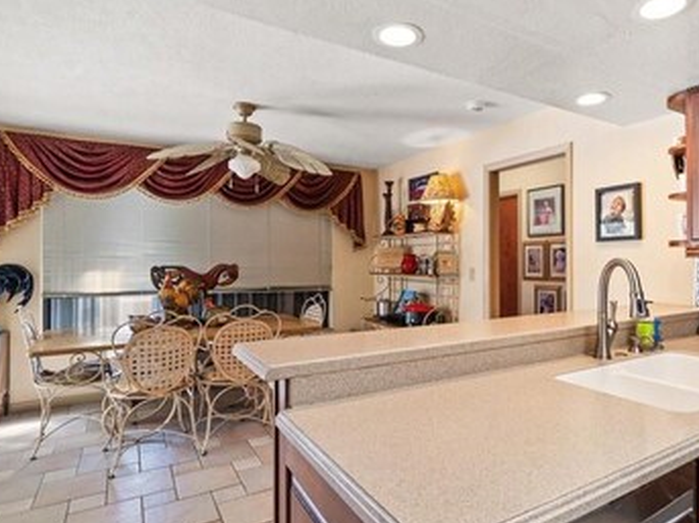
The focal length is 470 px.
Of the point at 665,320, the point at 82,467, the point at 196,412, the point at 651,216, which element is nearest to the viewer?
the point at 665,320

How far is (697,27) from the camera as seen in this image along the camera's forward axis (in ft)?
4.55

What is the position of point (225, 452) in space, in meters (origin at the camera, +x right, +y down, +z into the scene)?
(-0.76, 1.26, 3.28)

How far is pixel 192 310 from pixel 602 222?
127 inches

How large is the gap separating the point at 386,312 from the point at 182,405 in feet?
6.65

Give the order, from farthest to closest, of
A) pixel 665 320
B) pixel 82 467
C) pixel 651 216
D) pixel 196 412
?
pixel 196 412 > pixel 82 467 > pixel 651 216 > pixel 665 320

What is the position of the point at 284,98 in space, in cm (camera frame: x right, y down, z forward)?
(-38, -109, 322)

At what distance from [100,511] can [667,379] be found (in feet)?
8.91

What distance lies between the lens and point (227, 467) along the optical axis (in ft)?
10.0

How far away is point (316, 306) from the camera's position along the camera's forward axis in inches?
170

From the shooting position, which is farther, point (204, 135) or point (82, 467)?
point (204, 135)

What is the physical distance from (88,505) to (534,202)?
404 centimetres

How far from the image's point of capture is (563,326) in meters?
1.59

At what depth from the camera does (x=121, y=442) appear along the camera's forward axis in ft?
10.9

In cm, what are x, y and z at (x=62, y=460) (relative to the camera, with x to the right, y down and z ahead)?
(-172, 124, 329)

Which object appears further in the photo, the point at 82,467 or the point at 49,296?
the point at 49,296

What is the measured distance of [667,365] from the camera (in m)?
1.57

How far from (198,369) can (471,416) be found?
117 inches

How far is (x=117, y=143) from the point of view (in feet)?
15.0

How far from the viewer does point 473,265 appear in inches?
153

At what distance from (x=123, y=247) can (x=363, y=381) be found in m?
3.99

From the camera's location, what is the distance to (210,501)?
2629 mm

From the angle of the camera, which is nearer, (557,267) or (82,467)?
(82,467)
